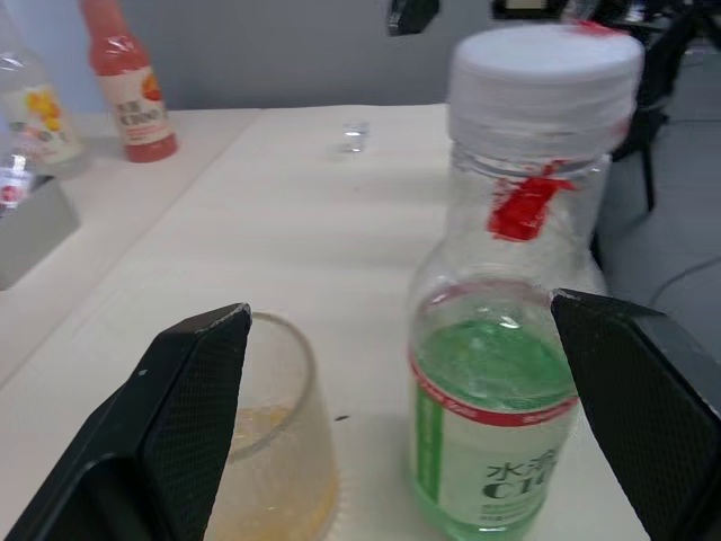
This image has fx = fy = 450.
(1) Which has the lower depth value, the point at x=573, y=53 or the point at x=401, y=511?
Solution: point at x=573, y=53
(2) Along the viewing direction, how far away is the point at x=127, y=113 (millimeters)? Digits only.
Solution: 520
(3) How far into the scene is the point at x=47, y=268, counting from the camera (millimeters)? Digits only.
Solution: 395
